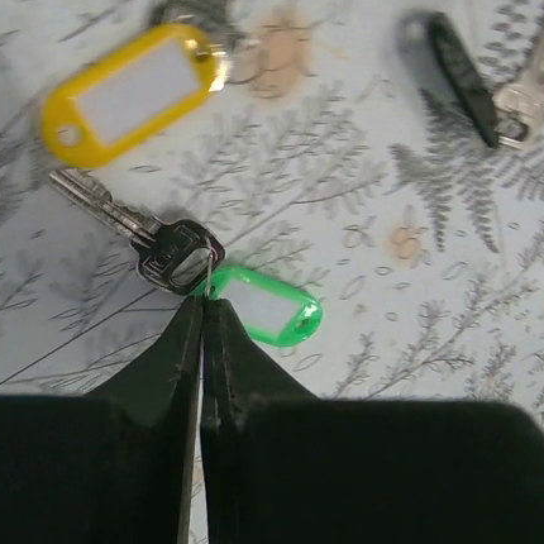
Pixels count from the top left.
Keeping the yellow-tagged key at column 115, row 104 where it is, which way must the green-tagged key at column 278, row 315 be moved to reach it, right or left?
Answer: Left
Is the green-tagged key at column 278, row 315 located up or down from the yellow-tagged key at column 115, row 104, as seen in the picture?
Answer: Down
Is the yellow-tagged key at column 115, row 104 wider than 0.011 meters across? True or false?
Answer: True
